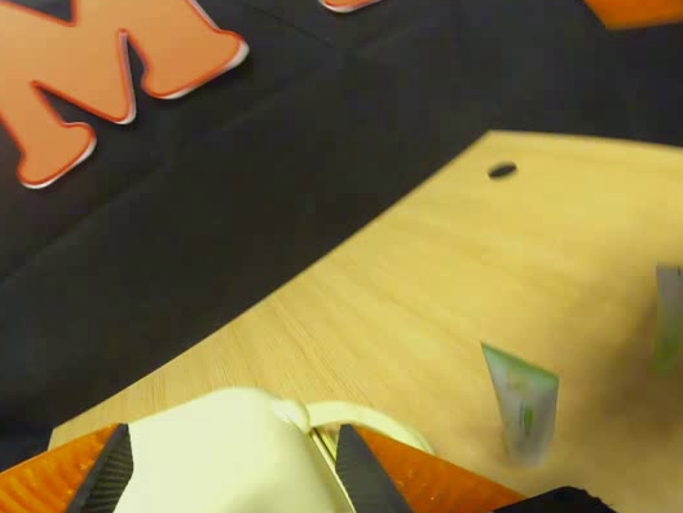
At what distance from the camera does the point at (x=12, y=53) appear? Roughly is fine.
35cm
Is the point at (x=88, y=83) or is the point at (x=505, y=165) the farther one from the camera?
The point at (x=505, y=165)
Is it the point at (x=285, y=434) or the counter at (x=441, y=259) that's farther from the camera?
The counter at (x=441, y=259)
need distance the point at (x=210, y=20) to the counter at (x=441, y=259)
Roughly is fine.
50cm
